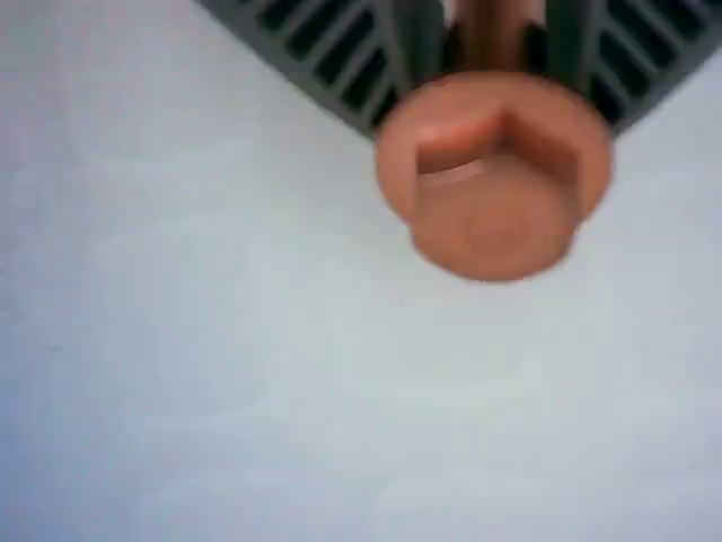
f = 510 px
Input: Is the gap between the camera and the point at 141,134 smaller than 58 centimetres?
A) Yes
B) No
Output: A)
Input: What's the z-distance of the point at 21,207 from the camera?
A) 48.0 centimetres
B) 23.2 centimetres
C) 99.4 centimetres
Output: B)
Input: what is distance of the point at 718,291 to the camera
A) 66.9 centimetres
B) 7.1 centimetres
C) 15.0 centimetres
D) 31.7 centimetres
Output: D)
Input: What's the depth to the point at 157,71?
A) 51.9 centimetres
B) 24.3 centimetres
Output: B)
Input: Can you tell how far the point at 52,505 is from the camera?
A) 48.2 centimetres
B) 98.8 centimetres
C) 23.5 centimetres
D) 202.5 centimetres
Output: C)
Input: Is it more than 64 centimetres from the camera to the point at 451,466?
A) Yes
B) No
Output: B)
